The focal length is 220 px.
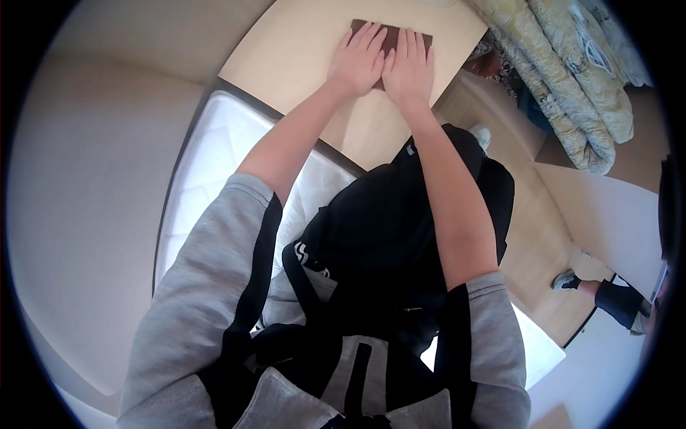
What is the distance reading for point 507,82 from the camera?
0.585 metres

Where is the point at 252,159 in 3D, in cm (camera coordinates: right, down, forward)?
(-8.3, -4.9, 19.2)

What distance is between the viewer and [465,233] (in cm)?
19.5

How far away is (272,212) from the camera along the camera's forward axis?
7.61 inches

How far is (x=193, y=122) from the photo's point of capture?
38.0cm

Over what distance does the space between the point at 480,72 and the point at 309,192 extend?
27.47 inches

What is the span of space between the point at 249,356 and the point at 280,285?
0.728 ft

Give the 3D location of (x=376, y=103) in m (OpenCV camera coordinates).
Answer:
(0.062, -0.185, 0.347)

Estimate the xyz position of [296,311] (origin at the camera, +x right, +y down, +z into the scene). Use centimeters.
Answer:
(-7.1, 16.1, 31.7)

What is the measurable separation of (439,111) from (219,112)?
0.799 meters

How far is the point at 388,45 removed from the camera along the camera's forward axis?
0.304 meters

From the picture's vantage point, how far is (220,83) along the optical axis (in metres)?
0.366

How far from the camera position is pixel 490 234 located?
191mm

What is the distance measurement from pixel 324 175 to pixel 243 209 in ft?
0.793

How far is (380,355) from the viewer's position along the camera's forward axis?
0.646 feet

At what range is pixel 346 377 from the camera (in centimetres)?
17.2
